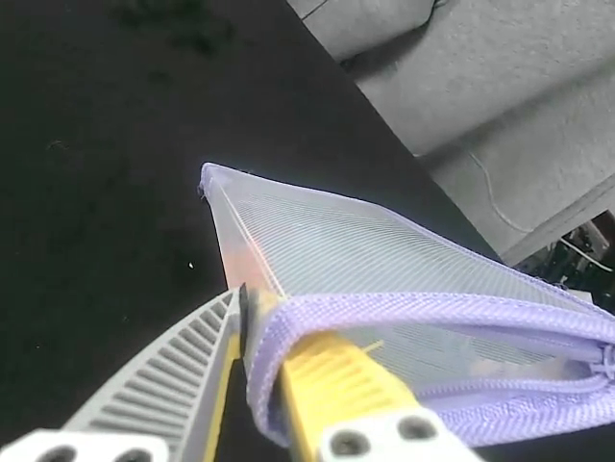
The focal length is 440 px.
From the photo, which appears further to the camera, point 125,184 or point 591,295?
point 591,295

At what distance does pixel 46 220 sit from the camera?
0.30 m

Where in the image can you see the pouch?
(375, 265)

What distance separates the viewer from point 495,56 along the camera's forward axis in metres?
0.50

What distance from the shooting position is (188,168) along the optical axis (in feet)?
1.14

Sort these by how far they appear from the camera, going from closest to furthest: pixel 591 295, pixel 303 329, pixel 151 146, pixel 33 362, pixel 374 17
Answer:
pixel 303 329, pixel 33 362, pixel 151 146, pixel 374 17, pixel 591 295

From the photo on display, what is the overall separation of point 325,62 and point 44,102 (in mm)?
249

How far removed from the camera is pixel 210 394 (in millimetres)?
95

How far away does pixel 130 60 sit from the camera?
35.9 centimetres

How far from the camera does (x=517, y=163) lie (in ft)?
1.91

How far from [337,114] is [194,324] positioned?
0.34 meters

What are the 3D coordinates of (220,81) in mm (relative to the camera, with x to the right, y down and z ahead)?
(-66, -125, 382)

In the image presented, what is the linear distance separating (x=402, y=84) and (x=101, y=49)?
373 mm

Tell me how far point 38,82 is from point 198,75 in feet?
0.40

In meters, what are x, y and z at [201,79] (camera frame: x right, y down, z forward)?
(-0.082, -0.125, 0.377)

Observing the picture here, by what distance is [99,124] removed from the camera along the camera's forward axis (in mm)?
334

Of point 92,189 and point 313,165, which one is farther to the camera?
point 313,165

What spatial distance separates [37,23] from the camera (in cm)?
34.2
